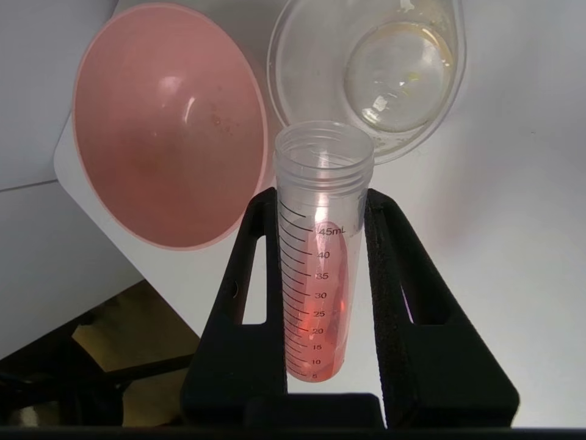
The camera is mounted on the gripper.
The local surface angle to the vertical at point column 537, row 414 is 90°.
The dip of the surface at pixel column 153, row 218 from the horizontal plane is 75°.
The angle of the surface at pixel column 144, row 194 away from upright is 19°.
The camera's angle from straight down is 28°.
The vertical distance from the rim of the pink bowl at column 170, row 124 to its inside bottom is 69 mm.
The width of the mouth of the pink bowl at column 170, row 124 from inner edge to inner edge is 139 mm.
